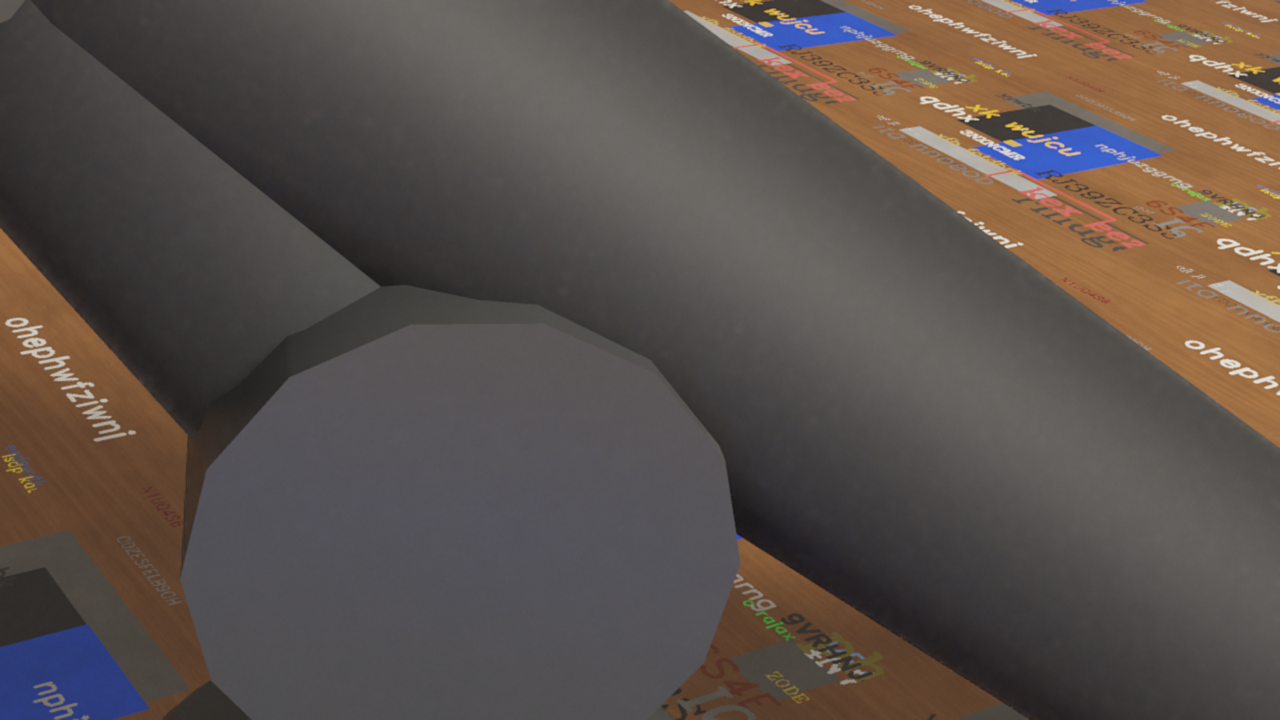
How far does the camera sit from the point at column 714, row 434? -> approximately 0.407 m
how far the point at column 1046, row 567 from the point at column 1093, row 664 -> approximately 0.029 m
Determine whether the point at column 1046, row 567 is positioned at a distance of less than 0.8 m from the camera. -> yes
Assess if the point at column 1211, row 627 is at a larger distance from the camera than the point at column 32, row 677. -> no
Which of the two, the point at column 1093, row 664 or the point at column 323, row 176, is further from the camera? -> the point at column 1093, row 664
